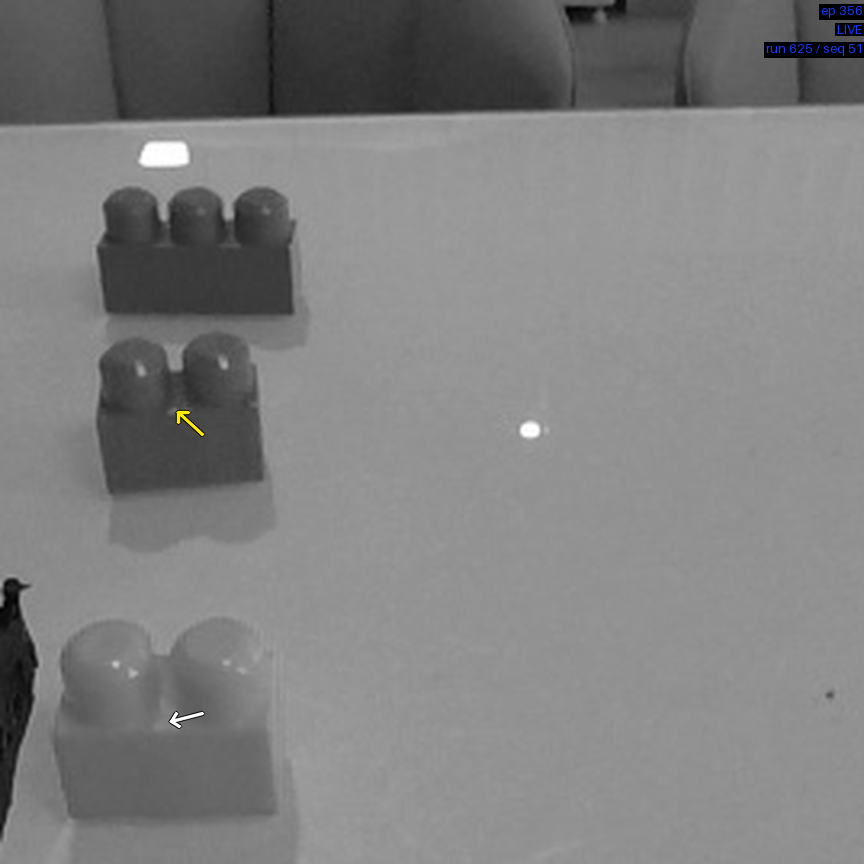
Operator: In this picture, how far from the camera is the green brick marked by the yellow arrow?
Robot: 499 millimetres
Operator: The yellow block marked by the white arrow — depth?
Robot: 366 millimetres
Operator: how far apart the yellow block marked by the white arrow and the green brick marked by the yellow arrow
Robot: 155 millimetres
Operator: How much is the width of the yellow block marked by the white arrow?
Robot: 65 millimetres
